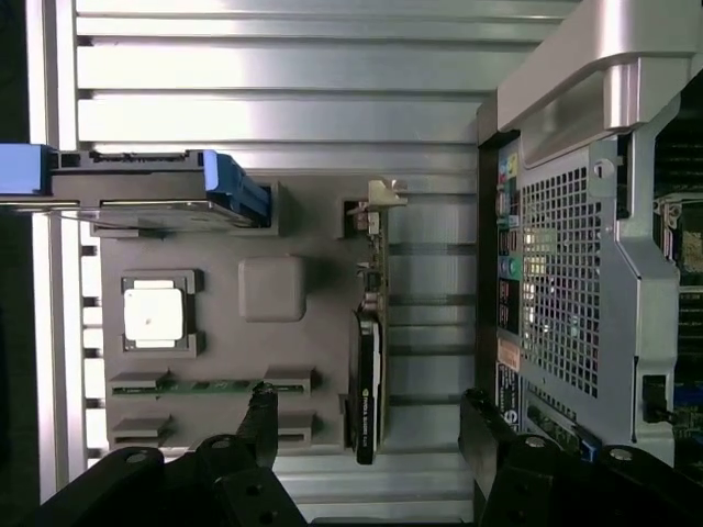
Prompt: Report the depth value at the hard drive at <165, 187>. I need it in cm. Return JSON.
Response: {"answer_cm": 17.8}

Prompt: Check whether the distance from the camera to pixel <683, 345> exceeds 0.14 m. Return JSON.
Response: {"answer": true}

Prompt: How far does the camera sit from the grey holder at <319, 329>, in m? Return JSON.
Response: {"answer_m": 0.334}

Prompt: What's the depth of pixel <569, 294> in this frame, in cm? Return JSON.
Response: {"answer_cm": 22.4}

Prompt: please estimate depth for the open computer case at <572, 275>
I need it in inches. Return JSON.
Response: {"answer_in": 8.7}

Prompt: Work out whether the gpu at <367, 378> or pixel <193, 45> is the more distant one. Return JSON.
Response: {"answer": "pixel <193, 45>"}

